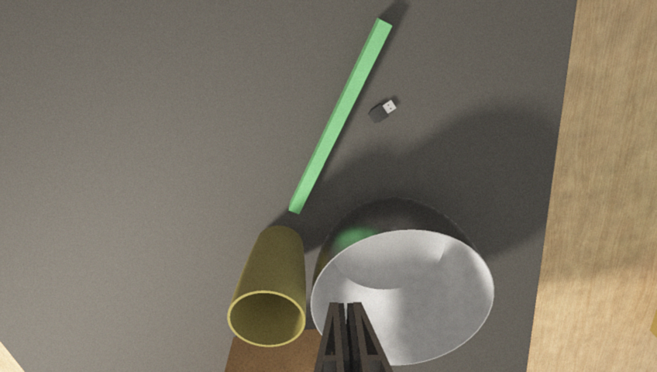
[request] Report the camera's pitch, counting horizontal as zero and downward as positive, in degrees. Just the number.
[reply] 62
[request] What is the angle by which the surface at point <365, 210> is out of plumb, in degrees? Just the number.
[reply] 13
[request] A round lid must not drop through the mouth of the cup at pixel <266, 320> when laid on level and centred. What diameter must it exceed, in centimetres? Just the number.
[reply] 8
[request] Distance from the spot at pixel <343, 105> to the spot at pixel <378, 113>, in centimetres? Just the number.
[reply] 5
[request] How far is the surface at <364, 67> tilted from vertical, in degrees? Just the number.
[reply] 90
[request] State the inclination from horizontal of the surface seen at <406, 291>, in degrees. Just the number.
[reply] 63
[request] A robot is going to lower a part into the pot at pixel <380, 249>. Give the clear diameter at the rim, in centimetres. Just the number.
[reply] 21
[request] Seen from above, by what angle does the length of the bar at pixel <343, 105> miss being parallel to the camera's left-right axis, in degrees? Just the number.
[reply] 65
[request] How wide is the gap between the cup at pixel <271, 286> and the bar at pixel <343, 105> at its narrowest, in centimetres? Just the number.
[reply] 4
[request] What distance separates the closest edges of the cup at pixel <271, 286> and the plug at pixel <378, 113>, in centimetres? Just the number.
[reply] 19
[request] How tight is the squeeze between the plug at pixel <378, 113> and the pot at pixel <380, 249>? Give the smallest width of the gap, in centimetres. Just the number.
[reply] 10
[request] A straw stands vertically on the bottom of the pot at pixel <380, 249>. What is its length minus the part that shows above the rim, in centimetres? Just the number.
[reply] 11
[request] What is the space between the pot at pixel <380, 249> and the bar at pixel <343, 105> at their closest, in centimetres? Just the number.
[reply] 5
